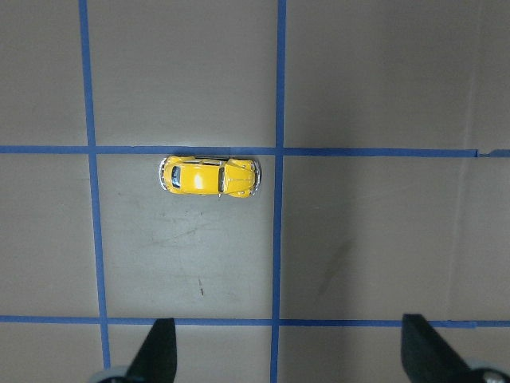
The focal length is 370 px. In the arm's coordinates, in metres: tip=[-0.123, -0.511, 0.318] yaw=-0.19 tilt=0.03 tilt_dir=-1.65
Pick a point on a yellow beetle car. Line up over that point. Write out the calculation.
Yellow beetle car: at (234, 177)
Spot straight below the gripper: (267, 201)
Gap right in the picture ≈ -0.041 m
Gap up in the picture ≈ 0.036 m
Picture right, in the arm's axes = (cos(yaw), sin(yaw)) = (cos(-0.19), sin(-0.19)) = (0.982, -0.189)
Picture up, in the arm's axes = (-sin(yaw), cos(yaw)) = (0.189, 0.982)
Move = gap right · picture right + gap up · picture up = -0.041 · (0.982, -0.189) + 0.036 · (0.189, 0.982) = (-0.033, 0.043) m
Target = tip + move = (-0.123, -0.511) + (-0.033, 0.043) = (-0.156, -0.468) m
Distance to move = √((-0.033)² + 0.043²) = 0.054 m
Lined up already (within 0.02 m)? 0.054 ≥ 0.02, so no
